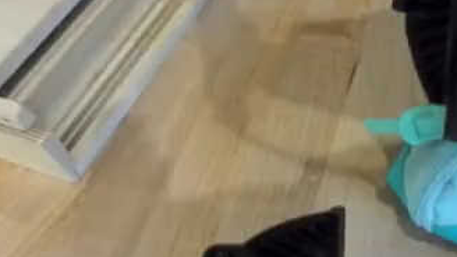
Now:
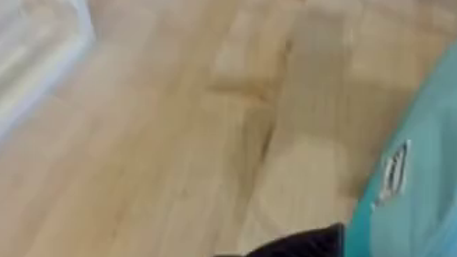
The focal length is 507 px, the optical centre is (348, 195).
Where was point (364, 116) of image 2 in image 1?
hidden
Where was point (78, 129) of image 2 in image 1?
[203, 66]
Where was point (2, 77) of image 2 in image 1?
[146, 26]
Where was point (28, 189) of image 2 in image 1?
[170, 113]
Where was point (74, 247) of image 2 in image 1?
[204, 157]
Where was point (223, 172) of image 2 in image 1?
[315, 99]
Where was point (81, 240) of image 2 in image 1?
[209, 152]
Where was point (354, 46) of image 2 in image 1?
out of view
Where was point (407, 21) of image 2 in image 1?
out of view
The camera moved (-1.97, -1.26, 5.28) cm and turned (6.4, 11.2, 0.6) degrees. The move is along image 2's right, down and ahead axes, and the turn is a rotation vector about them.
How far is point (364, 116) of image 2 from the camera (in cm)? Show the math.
In image 1: hidden, so can't triangulate
Estimated depth ≈ 32.4 cm
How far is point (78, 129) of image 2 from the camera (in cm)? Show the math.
In image 1: (203, 66)
Lens distortion: small
Corrected for the turn = (203, 66) rotated by (-6.4, -11.2, -0.6) degrees = (91, 119)
Shift in x = 91 − 78 = 13 px
Pixels from centre = 91 − 348 = -257 px
Depth = (focal length × move right − pixels from centre × move ahead) ÷ shift = (507 × (-1.97) − (-257) × 5.28) ÷ 13 = (-998.79 − (-1356.96)) ÷ 13 = 358.17 ÷ 13 = 27.6 cm
